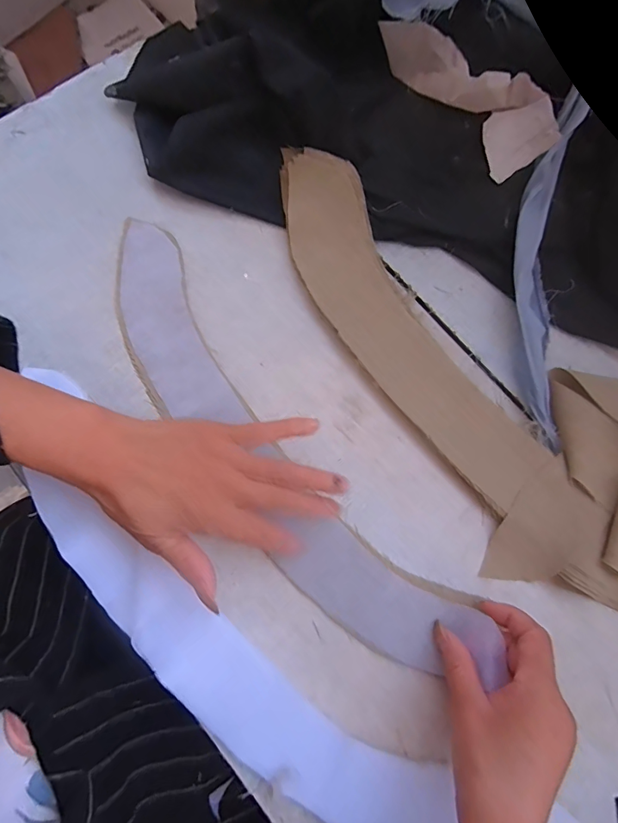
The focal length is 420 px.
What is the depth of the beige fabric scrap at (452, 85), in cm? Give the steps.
Opposite edges: (381, 21), (522, 169)
Real size ≈ 18.1 cm
Size in pixels = √((522 − 381)² + (169 − 21)²) = 204 px
Depth = focal length × real size ÷ size in pixels = 420 × 18.1 ÷ 204 = 37.3 cm
